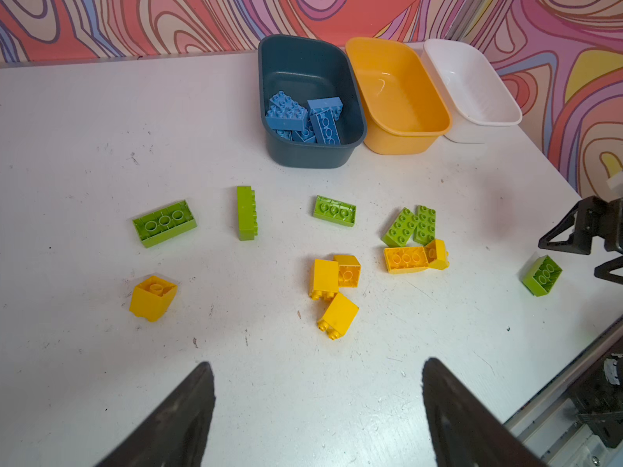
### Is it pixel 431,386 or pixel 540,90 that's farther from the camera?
pixel 540,90

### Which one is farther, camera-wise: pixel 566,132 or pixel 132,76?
pixel 566,132

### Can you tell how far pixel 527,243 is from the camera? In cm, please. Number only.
46.4

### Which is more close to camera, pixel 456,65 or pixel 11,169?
pixel 11,169

